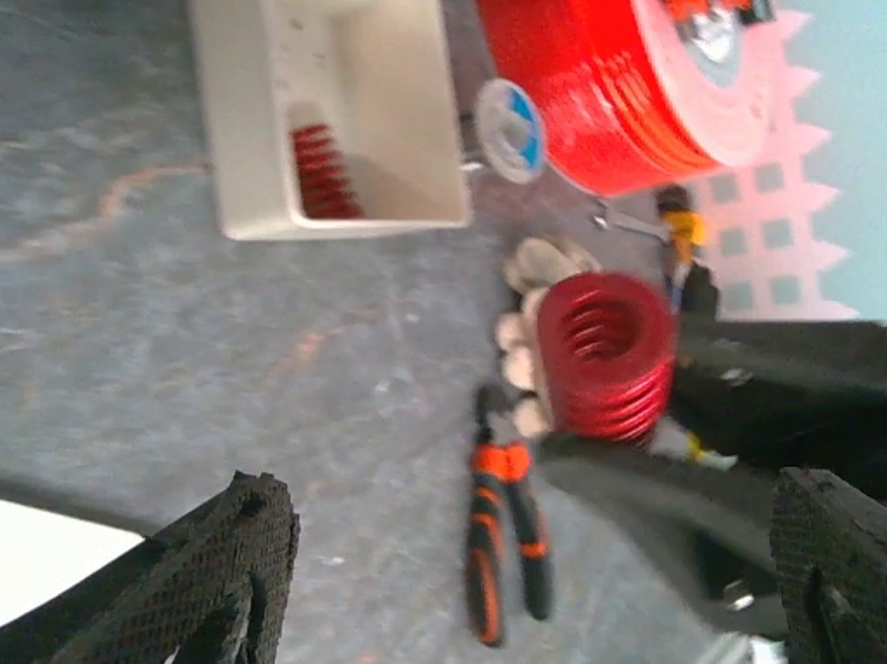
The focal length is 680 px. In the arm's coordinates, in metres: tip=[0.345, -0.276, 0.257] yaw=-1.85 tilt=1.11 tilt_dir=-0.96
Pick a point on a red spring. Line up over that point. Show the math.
Red spring: at (606, 324)
Spot straight below the gripper: (25, 531)
Error right in the image ≈ 0.047 m
Error up in the image ≈ 0.047 m
Image right, in the arm's axes = (cos(yaw), sin(yaw)) = (cos(-1.85), sin(-1.85)) = (-0.276, -0.961)
Image up, in the arm's axes = (-sin(yaw), cos(yaw)) = (0.961, -0.276)
Move = error right * image right + error up * image up = 0.047 * (-0.276, -0.961) + 0.047 * (0.961, -0.276) = (0.032, -0.058) m
New position = tip + move = (0.345, -0.276) + (0.032, -0.058) = (0.377, -0.334) m
Distance to move = sqrt(0.032^2 + (-0.058)^2) = 0.066 m
Already lined up (within 0.02 m)? 0.066 >= 0.02, so no
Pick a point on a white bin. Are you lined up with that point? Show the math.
White bin: at (317, 21)
Spot straight below the gripper: (25, 531)
Error right in the image ≈ 0.085 m
Error up in the image ≈ 0.278 m
Image right, in the arm's axes = (cos(yaw), sin(yaw)) = (cos(-1.85), sin(-1.85)) = (-0.276, -0.961)
Image up, in the arm's axes = (-sin(yaw), cos(yaw)) = (0.961, -0.276)
Move = error right * image right + error up * image up = 0.085 * (-0.276, -0.961) + 0.278 * (0.961, -0.276) = (0.244, -0.158) m
New position = tip + move = (0.345, -0.276) + (0.244, -0.158) = (0.589, -0.434) m
Distance to move = sqrt(0.244^2 + (-0.158)^2) = 0.291 m
Lined up (within 0.02 m)? 0.291 >= 0.02, so no
